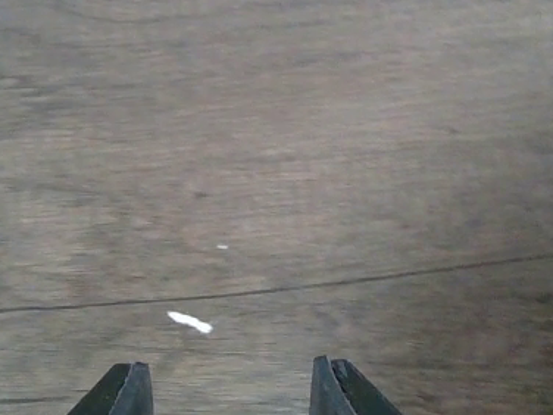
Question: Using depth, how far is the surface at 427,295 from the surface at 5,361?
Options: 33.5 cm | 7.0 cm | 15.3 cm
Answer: 15.3 cm

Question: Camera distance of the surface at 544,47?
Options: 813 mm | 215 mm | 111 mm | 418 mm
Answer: 215 mm

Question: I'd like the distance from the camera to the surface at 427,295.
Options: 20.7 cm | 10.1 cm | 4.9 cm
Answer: 20.7 cm

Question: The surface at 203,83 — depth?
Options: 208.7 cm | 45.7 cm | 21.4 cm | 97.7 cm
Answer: 21.4 cm

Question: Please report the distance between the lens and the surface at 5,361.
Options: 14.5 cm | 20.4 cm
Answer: 20.4 cm

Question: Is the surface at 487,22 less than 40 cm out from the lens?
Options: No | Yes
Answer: Yes

